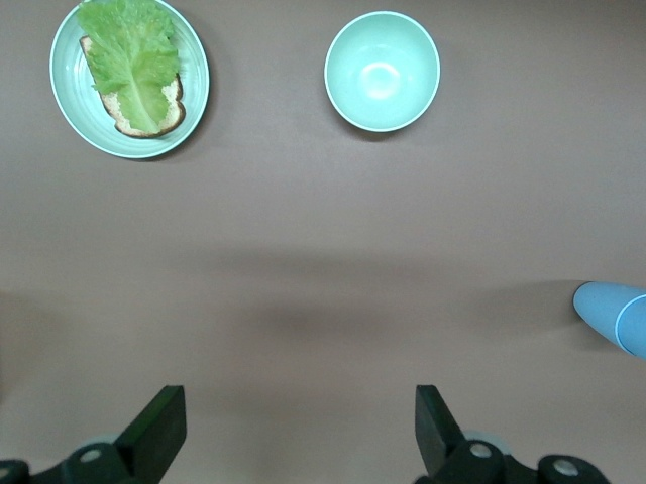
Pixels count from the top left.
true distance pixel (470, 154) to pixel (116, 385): 61.3 cm.
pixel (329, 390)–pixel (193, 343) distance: 21.3 cm.
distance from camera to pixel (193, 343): 57.3 cm.
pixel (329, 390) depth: 58.3 cm.
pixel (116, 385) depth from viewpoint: 58.6 cm.
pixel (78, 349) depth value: 57.7 cm.
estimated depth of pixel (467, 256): 54.6 cm.
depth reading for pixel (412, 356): 57.2 cm.
